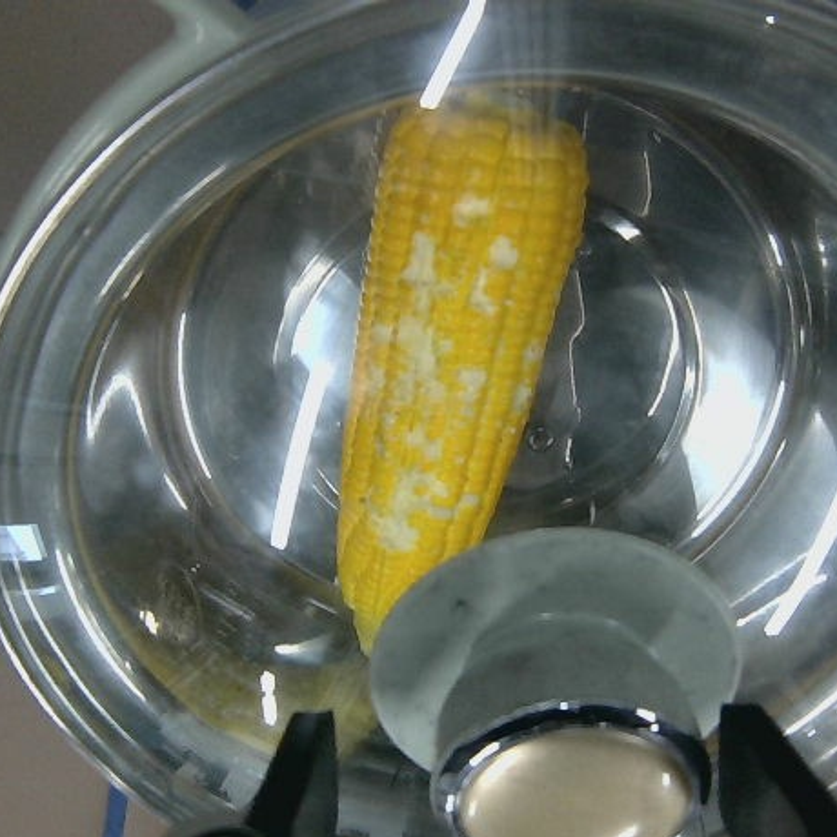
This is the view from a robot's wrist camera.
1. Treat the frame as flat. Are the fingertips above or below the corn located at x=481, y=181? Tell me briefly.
In the frame, the fingertips are below the corn located at x=481, y=181.
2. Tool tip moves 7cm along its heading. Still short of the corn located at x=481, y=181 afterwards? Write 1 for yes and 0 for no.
0
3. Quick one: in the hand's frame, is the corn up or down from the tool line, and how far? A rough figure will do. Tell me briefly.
Estimate: 11cm up.
